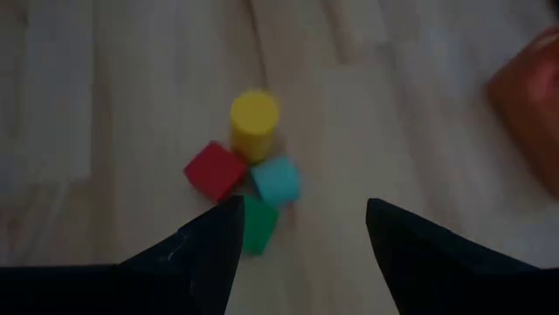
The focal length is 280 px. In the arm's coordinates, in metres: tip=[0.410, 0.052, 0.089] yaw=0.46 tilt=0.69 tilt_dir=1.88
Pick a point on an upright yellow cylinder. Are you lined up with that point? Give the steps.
Upright yellow cylinder: at (254, 124)
Going straight down, the gripper lands at: (278, 230)
Gap right in the image ≈ -0.022 m
Gap up in the image ≈ 0.055 m
Image right, in the arm's axes = (cos(yaw), sin(yaw)) = (cos(0.46), sin(0.46)) = (0.896, 0.444)
Image up, in the arm's axes = (-sin(yaw), cos(yaw)) = (-0.444, 0.896)
Move = gap right * image right + gap up * image up = -0.022 * (0.896, 0.444) + 0.055 * (-0.444, 0.896) = (-0.044, 0.040) m
New position = tip + move = (0.410, 0.052) + (-0.044, 0.040) = (0.366, 0.092) m
Distance to move = sqrt((-0.044)^2 + 0.040^2) = 0.059 m
Lined up (within 0.02 m)? 0.059 >= 0.02, so no
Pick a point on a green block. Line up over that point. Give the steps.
Green block: at (259, 224)
Going straight down, the gripper lands at: (278, 230)
Gap right in the image ≈ -0.015 m
Gap up in the image ≈ 0.002 m
Image right, in the arm's axes = (cos(yaw), sin(yaw)) = (cos(0.46), sin(0.46)) = (0.896, 0.444)
Image up, in the arm's axes = (-sin(yaw), cos(yaw)) = (-0.444, 0.896)
Move = gap right * image right + gap up * image up = -0.015 * (0.896, 0.444) + 0.002 * (-0.444, 0.896) = (-0.014, -0.005) m
New position = tip + move = (0.410, 0.052) + (-0.014, -0.005) = (0.396, 0.047) m
Distance to move = sqrt((-0.014)^2 + (-0.005)^2) = 0.015 m
Lined up already (within 0.02 m)? 0.015 < 0.02, so yes
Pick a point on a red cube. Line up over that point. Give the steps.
Red cube: at (214, 171)
Going straight down, the gripper lands at: (278, 230)
Gap right in the image ≈ -0.046 m
Gap up in the image ≈ 0.034 m
Image right, in the arm's axes = (cos(yaw), sin(yaw)) = (cos(0.46), sin(0.46)) = (0.896, 0.444)
Image up, in the arm's axes = (-sin(yaw), cos(yaw)) = (-0.444, 0.896)
Move = gap right * image right + gap up * image up = -0.046 * (0.896, 0.444) + 0.034 * (-0.444, 0.896) = (-0.056, 0.010) m
New position = tip + move = (0.410, 0.052) + (-0.056, 0.010) = (0.354, 0.062) m
Distance to move = sqrt((-0.056)^2 + 0.010^2) = 0.057 m
Lined up already (within 0.02 m)? 0.057 >= 0.02, so no
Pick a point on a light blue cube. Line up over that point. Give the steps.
Light blue cube: at (277, 180)
Going straight down, the gripper lands at: (278, 230)
Gap right in the image ≈ -0.003 m
Gap up in the image ≈ 0.033 m
Image right, in the arm's axes = (cos(yaw), sin(yaw)) = (cos(0.46), sin(0.46)) = (0.896, 0.444)
Image up, in the arm's axes = (-sin(yaw), cos(yaw)) = (-0.444, 0.896)
Move = gap right * image right + gap up * image up = -0.003 * (0.896, 0.444) + 0.033 * (-0.444, 0.896) = (-0.017, 0.028) m
New position = tip + move = (0.410, 0.052) + (-0.017, 0.028) = (0.393, 0.080) m
Distance to move = sqrt((-0.017)^2 + 0.028^2) = 0.033 m
Lined up already (within 0.02 m)? 0.033 >= 0.02, so no
